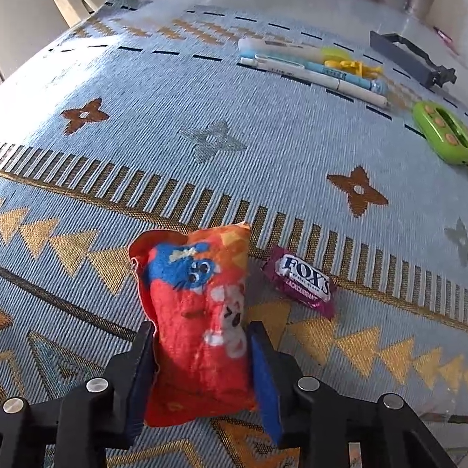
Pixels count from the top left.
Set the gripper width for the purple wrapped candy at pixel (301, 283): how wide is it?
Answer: 1.9 cm, roughly.
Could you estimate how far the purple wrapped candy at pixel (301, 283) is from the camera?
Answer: It's about 13.0 cm away.
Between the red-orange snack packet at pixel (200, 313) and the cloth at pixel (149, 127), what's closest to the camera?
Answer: The red-orange snack packet, I think.
